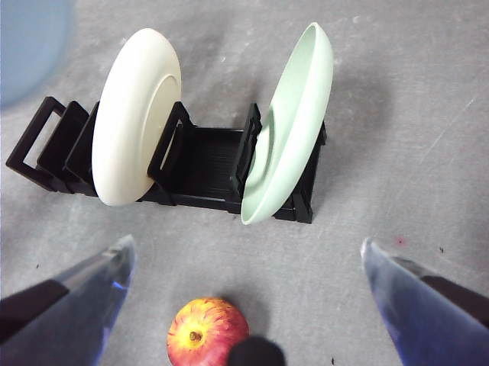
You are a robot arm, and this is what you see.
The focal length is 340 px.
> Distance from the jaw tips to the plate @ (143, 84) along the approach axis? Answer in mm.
210
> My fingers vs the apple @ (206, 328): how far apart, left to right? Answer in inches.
1.5 to the left
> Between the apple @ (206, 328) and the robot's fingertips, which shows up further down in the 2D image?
the apple @ (206, 328)
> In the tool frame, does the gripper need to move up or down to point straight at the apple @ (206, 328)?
down
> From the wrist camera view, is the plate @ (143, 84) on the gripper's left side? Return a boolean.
true
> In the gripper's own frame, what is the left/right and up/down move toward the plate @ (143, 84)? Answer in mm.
97 to the left, then 42 up
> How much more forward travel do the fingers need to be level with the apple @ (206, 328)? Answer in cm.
12.0
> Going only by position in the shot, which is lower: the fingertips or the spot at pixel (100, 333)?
the spot at pixel (100, 333)
